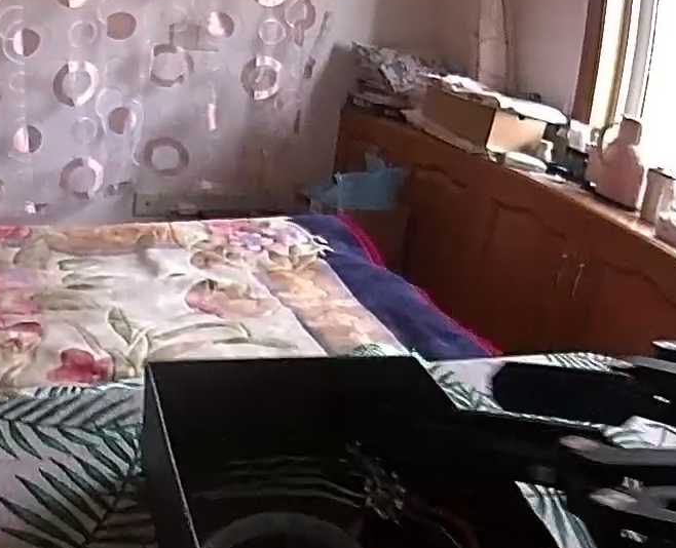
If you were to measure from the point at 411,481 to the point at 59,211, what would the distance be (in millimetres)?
1925

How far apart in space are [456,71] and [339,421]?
2146mm

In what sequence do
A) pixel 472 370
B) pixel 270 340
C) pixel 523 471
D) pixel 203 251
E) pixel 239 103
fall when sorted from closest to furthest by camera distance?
pixel 523 471 < pixel 472 370 < pixel 270 340 < pixel 203 251 < pixel 239 103

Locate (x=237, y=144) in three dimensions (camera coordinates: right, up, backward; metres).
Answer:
(-0.324, 0.453, -2.147)

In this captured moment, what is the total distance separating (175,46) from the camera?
193.1 centimetres

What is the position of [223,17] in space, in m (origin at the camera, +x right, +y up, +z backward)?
(-0.320, 0.862, -1.966)

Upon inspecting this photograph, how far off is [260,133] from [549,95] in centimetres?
101.2

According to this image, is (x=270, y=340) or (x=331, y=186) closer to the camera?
(x=270, y=340)

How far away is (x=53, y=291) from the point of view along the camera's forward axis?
3.391ft

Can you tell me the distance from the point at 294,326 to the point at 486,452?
2.920ft

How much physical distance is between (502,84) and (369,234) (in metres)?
0.776

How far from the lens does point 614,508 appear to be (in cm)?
12.6

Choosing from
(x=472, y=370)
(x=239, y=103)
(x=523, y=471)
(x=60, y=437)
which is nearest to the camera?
(x=523, y=471)

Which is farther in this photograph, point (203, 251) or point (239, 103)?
point (239, 103)

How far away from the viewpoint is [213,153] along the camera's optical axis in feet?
6.939

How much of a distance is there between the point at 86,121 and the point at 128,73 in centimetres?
20.9

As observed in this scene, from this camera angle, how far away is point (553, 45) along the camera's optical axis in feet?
6.546

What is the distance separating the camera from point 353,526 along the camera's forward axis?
0.243 meters

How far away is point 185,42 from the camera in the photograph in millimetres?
1942

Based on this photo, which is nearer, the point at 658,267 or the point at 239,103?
the point at 658,267

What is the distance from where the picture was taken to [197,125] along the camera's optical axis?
2.062 meters

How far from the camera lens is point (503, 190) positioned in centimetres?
172.5

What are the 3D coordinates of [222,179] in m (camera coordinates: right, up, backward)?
(-0.386, 0.334, -2.166)
